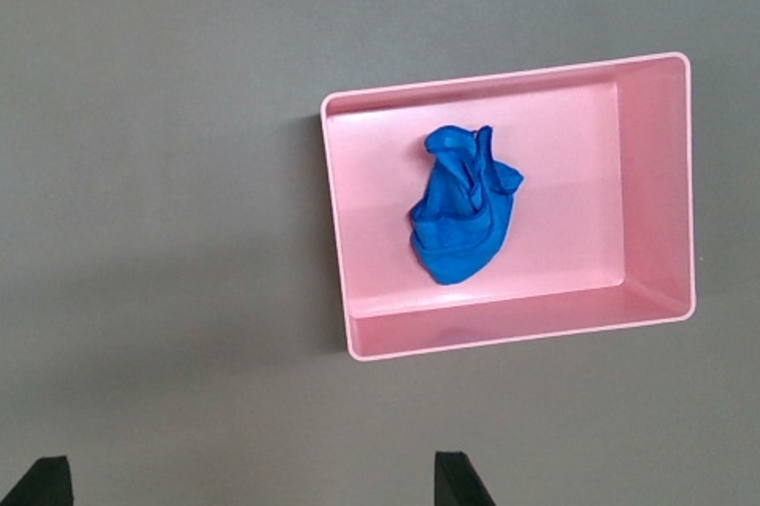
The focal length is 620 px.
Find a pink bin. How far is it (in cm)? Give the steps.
Location: (497, 329)
Edges: (333, 229), (692, 186)
Size in pixels = √((692 − 333)² + (229 − 186)²) = 362 px
Actual size ≈ 33.3 cm
Depth = focal length × actual size / size in pixels = 620 × 33.3 / 362 = 57.0 cm
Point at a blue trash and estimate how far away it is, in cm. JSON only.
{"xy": [464, 224], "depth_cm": 61.4}
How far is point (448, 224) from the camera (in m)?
0.62
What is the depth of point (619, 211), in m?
0.64
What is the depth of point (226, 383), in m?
0.67
